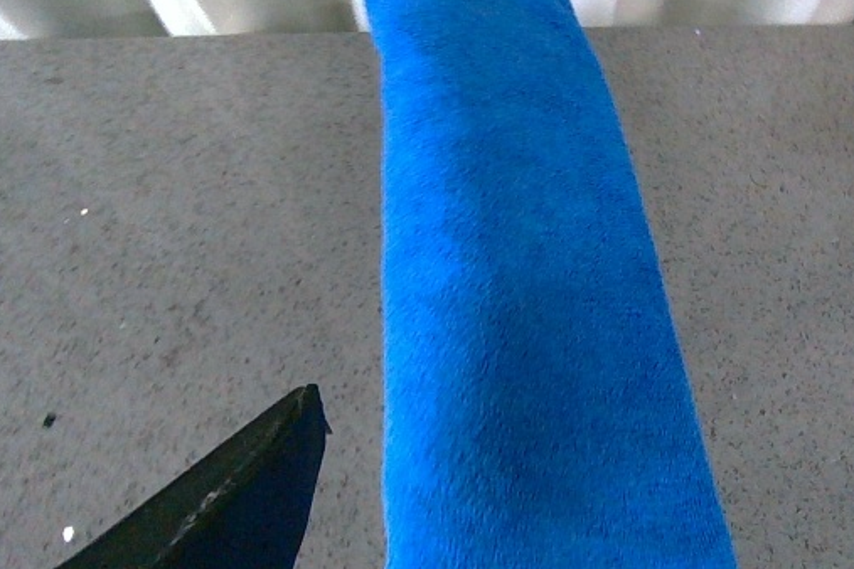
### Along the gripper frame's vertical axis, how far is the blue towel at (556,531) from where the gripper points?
down 3.6 inches

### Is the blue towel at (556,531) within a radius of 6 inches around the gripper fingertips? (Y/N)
Y

